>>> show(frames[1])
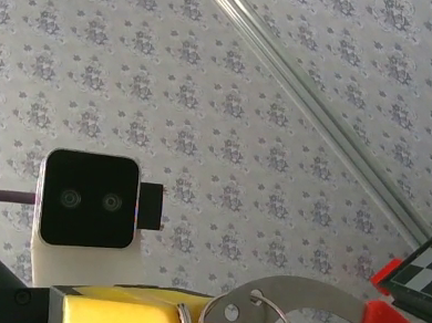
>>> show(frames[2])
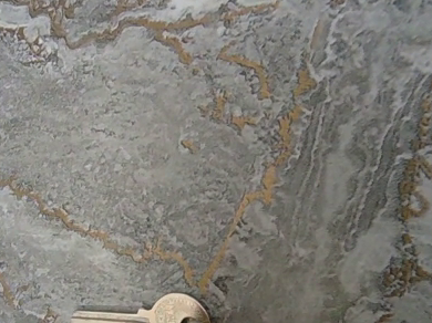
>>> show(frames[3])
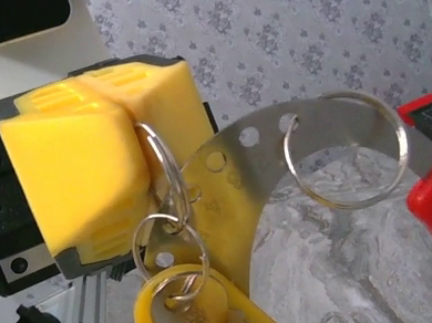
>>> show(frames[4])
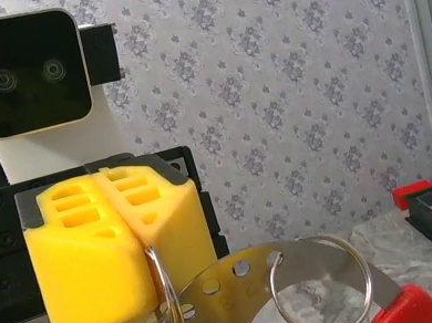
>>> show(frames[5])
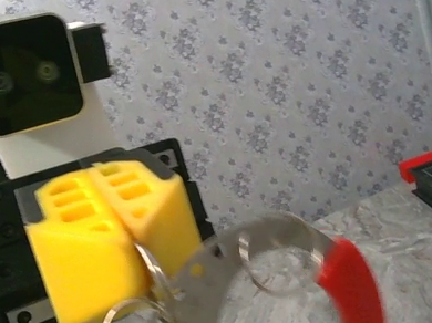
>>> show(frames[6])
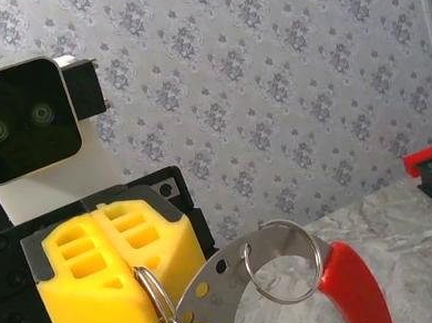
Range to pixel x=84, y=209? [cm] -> 17.5
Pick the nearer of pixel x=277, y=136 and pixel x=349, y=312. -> pixel x=349, y=312
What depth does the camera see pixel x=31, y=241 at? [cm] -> 14.4
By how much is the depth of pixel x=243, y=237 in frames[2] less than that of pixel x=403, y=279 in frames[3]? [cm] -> 36.7
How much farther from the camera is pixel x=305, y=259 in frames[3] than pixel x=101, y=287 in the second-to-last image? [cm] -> 44.9
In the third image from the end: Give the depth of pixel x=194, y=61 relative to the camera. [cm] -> 71.8
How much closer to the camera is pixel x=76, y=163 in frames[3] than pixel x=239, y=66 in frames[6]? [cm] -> 63.4
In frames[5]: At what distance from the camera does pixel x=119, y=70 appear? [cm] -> 69.2
